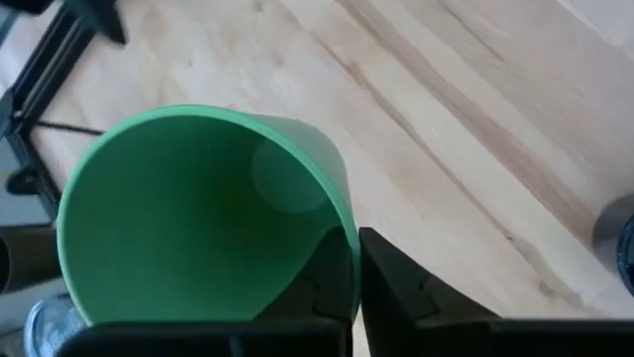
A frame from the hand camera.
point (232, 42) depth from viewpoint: 50 centimetres
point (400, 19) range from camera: 41 centimetres
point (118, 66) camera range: 59 centimetres
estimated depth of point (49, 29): 63 centimetres
